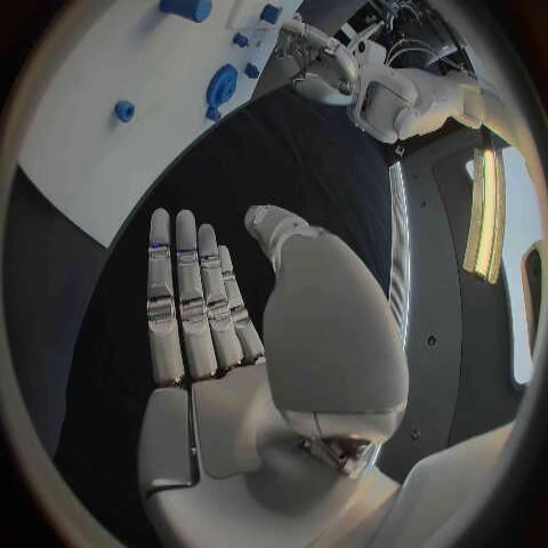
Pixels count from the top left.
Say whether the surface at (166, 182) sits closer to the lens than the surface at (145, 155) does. no
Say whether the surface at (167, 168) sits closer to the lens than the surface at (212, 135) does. yes
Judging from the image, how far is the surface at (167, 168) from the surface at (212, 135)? 4.4 inches
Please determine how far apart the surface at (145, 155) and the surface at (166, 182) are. 2.7 inches
